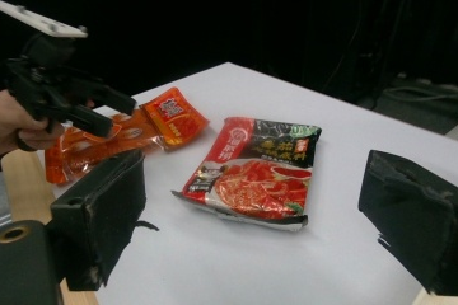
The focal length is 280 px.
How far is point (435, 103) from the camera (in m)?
1.730
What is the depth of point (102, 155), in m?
0.419
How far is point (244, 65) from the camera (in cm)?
174.9
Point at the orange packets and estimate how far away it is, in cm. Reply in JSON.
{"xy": [121, 131], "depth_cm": 46.6}
